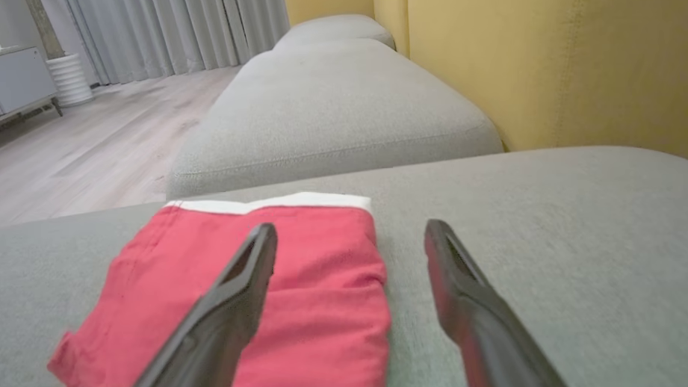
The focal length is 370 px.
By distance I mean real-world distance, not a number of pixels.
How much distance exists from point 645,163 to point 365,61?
2.346 feet

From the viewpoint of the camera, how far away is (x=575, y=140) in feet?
1.687

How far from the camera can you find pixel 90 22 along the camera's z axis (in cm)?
328.2

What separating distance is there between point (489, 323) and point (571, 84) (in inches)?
20.61

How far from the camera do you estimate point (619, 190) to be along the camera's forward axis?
0.307 metres

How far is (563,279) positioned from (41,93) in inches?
125.06

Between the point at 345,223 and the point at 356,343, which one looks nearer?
the point at 356,343

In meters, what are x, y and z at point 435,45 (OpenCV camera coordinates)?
(0.259, -0.415, 1.046)

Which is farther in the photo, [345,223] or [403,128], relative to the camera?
[403,128]

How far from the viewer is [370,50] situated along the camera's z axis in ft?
3.657

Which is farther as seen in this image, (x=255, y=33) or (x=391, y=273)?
(x=255, y=33)

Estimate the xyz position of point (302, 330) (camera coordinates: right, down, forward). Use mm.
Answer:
(-20, 66, 174)

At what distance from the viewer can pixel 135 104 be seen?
2.606m

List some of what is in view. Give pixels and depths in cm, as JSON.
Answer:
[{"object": "folded garment", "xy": [323, 324], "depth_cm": 17.6}]

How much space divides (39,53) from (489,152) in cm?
305.5

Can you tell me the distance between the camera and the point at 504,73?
1.992 ft

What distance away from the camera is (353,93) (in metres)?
0.703

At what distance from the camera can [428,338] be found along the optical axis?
194 mm
